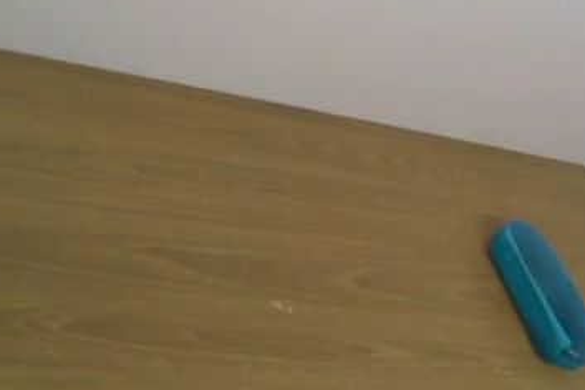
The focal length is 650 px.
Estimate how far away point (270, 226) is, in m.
0.59
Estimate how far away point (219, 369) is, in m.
0.48
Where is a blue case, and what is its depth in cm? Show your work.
Position in the image: (562, 332)
Endpoints: (507, 223), (579, 367)
Apparent span = √((579 - 507)² + (367 - 223)²) = 161 px
Real span ≈ 15.6 cm
Distance from the camera = focal length × real span / apparent span = 650 × 15.6 / 161 = 63.0 cm
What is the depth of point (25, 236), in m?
0.49
